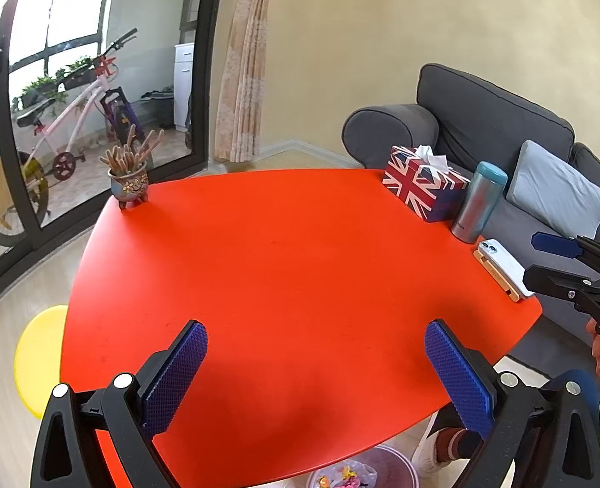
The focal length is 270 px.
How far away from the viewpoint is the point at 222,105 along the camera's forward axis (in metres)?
1.237

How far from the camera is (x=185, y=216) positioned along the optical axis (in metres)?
0.413

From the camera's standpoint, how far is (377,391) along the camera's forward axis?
8.98 inches

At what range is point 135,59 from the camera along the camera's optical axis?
1.734 meters

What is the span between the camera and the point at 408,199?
52.1cm

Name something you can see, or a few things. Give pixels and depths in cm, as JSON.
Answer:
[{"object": "red table", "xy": [278, 260], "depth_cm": 35.9}, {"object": "Union Jack tissue box", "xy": [421, 183], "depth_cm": 47.5}, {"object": "teal-capped flask", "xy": [480, 201], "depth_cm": 40.1}, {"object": "small plant pot", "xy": [129, 179], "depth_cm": 37.3}, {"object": "wooden stand", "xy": [496, 273], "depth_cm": 37.1}, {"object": "grey sofa", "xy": [486, 126], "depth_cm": 82.4}]

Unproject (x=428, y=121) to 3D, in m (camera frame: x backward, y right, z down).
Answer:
(-0.846, 0.479, -0.470)

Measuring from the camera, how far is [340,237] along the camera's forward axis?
0.413 meters

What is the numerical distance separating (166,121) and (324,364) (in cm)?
260.6

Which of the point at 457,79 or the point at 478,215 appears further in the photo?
the point at 457,79

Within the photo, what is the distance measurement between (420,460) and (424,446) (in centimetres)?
4.4

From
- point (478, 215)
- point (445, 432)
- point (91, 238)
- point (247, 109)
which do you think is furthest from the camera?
point (247, 109)

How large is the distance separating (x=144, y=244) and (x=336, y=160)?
1.639 metres

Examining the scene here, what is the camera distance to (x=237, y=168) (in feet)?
5.245

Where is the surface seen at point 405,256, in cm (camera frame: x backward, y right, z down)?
(-39.8, 16.7, 1.9)

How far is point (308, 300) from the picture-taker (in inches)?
12.33

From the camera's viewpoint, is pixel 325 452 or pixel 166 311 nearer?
pixel 325 452

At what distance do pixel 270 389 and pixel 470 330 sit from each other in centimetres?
27.0
